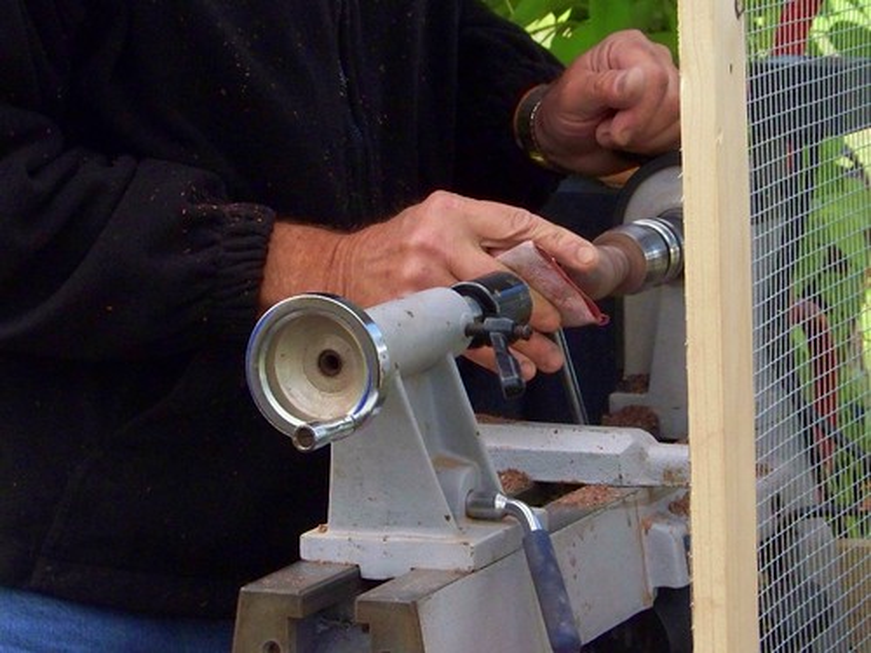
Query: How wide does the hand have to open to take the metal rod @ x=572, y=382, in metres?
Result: 0.01
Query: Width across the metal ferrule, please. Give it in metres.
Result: 0.05
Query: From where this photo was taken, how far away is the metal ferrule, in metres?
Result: 1.72
